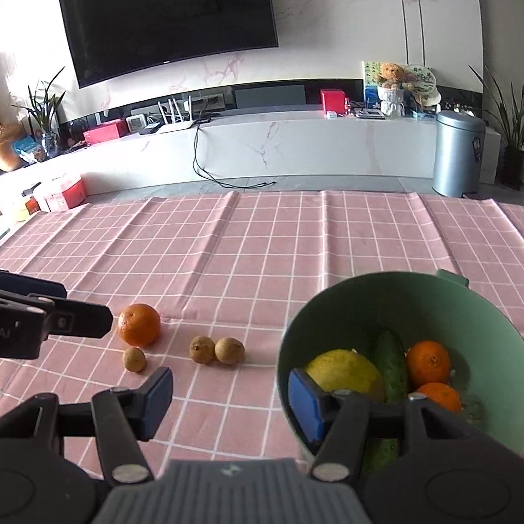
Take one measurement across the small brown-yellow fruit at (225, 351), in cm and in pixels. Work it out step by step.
True size ≈ 2.8 cm
Edge pixels: (214, 351), (244, 351)
Size in the image = 244 − 214 = 30 px
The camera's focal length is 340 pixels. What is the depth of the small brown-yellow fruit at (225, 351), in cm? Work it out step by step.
Depth = focal length × true size ÷ size in the image = 340 × 2.8 ÷ 30 = 31.7 cm
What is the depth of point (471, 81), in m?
1.262
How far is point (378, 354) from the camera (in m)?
0.258
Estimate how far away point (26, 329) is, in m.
0.111
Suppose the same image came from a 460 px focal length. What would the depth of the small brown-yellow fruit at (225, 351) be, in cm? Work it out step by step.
Depth = focal length × true size ÷ size in the image = 460 × 2.8 ÷ 30 = 42.9 cm
